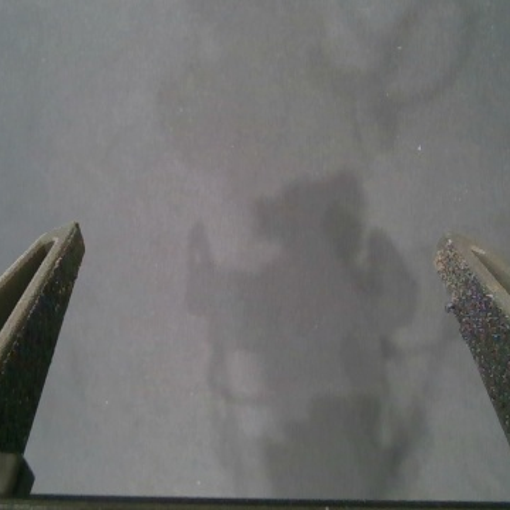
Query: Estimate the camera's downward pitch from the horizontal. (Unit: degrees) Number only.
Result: 79
